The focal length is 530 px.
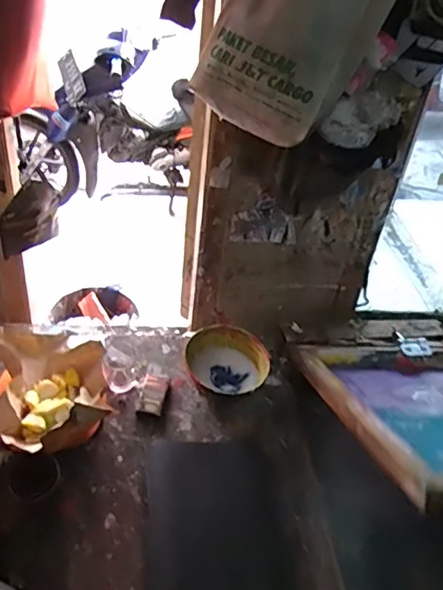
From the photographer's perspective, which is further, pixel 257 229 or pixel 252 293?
pixel 252 293

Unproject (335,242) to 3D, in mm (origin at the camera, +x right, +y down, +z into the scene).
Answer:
(254, -127, 1247)

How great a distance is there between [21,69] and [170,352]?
0.759 meters

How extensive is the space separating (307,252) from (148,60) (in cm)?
150.3

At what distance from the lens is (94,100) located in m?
2.339

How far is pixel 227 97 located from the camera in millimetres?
853

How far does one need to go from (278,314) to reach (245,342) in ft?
0.586

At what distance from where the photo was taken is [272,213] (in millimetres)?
1160

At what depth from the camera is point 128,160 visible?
283.8 centimetres

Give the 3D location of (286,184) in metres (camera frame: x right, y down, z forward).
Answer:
(0.120, -0.211, 0.989)

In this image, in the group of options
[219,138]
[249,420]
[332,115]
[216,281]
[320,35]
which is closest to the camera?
[320,35]

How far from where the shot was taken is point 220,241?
1.204m

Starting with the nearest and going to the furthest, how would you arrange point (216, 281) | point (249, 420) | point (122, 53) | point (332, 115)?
point (332, 115) → point (249, 420) → point (216, 281) → point (122, 53)

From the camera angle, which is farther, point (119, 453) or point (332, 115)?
point (119, 453)

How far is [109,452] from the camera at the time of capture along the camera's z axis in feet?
3.518

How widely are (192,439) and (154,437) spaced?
76mm

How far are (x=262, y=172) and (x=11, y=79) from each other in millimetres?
554

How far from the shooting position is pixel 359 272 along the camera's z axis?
134.6 centimetres

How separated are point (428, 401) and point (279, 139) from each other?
1.851ft

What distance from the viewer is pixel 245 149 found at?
103.1cm

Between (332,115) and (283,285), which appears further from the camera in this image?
(283,285)

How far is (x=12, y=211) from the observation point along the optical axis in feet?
3.253

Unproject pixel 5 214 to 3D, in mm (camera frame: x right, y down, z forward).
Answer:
(-421, -155, 966)
